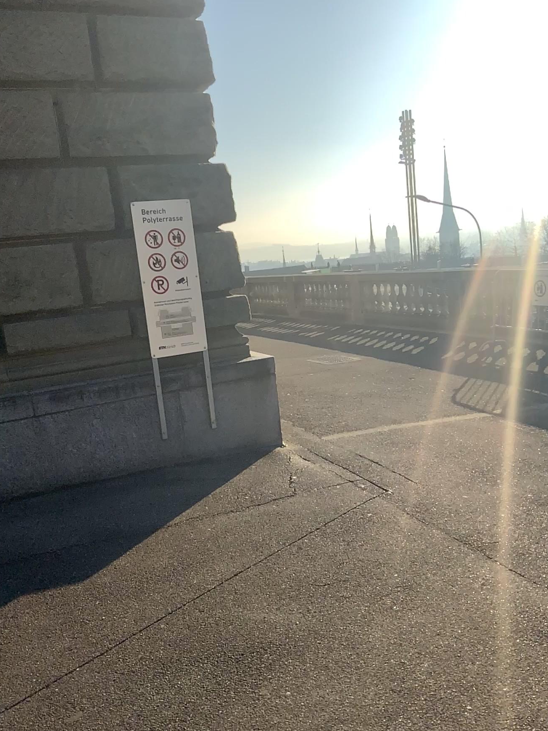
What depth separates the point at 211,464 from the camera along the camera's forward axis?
4.94 m

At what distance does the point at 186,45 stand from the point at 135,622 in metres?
3.92

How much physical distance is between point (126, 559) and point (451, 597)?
1.63 meters

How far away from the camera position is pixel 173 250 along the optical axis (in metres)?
4.78

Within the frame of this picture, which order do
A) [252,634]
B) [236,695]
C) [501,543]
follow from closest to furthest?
1. [236,695]
2. [252,634]
3. [501,543]

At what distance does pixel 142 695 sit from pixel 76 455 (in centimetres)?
251

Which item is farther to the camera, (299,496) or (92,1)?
(92,1)

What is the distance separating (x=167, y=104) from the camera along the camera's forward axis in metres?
4.81

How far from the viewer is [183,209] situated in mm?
4762

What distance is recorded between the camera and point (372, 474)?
458 centimetres

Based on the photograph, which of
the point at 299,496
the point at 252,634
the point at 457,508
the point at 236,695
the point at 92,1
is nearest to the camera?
the point at 236,695

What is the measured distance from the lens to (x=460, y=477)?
4.43 meters

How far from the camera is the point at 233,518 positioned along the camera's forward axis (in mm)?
3938

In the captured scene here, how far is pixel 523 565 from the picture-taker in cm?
318

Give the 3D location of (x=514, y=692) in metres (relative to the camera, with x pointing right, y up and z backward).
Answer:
(0.81, -1.10, -2.29)

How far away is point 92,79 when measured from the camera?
4625mm

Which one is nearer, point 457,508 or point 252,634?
point 252,634

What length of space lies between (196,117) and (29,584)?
3.38m

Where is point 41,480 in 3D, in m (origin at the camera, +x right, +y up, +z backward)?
(-1.58, -0.78, -4.58)

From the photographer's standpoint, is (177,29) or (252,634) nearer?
(252,634)

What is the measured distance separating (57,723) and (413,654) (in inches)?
50.7

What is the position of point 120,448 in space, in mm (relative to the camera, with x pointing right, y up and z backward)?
(-1109, -602, -4854)

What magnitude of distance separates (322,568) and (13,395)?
2.63 metres
